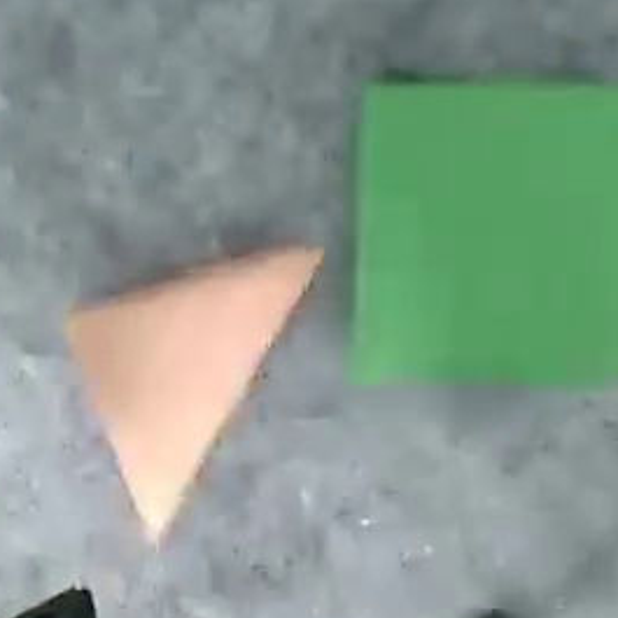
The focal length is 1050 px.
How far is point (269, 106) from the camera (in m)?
0.13
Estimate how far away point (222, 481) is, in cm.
15.2
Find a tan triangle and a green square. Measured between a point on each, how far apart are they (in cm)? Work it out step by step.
Tan triangle: pixel (180, 367), depth ≈ 14.4 cm
Green square: pixel (511, 234), depth ≈ 12.8 cm
Difference in the image plane ≈ 4.3 cm
Depth difference = 14.4 − 12.8 = 1.6 cm
Distance = √(difference in the image plane² + depth difference²) = √(4.3² + 1.6²) = 4.6 cm
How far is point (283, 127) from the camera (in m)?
0.13
